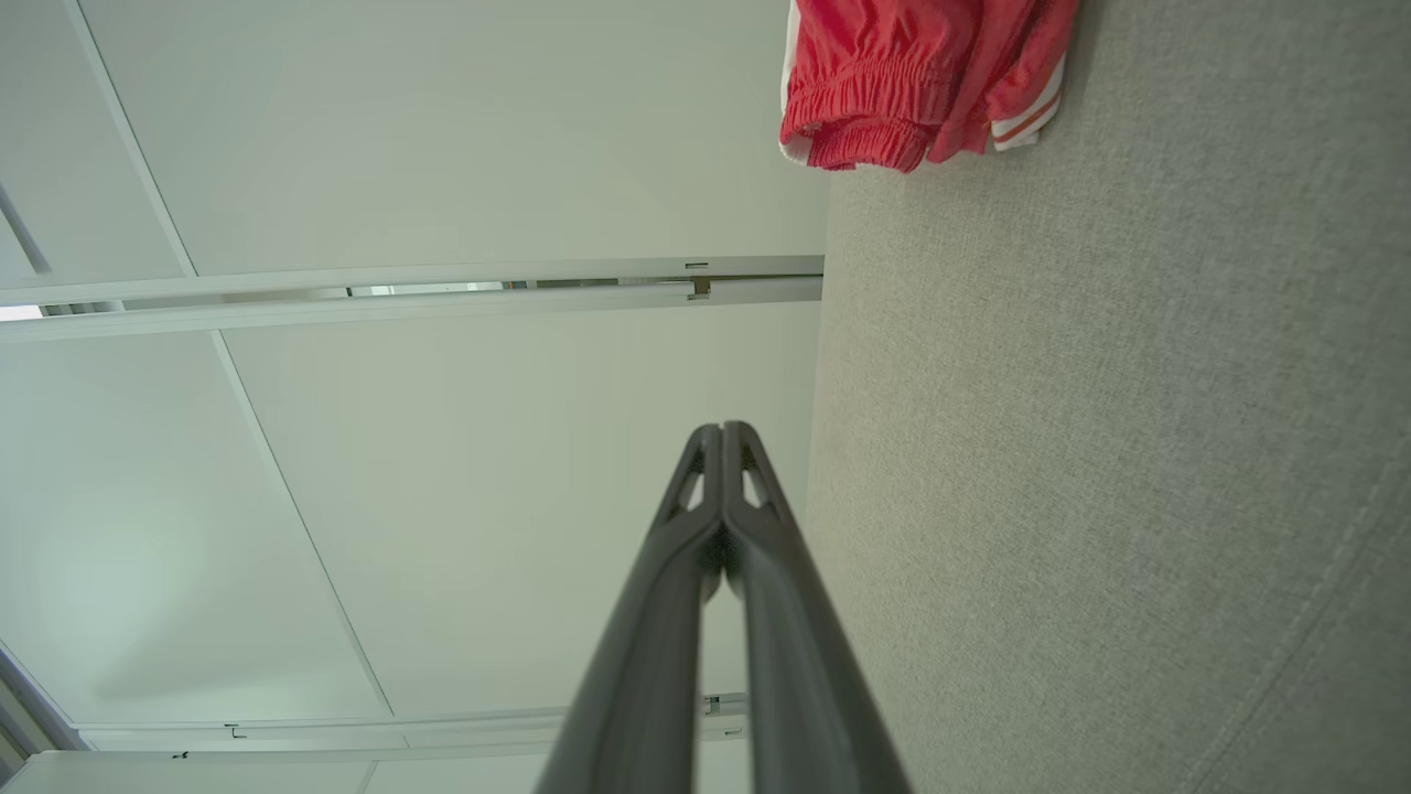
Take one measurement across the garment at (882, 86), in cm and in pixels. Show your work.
True span ≈ 12.0 cm
Edges: (782, 86), (1061, 86)
Apparent span = 1061 − 782 = 279 px
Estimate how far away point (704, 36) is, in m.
0.69
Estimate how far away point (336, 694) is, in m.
1.18
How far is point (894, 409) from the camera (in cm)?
35.2
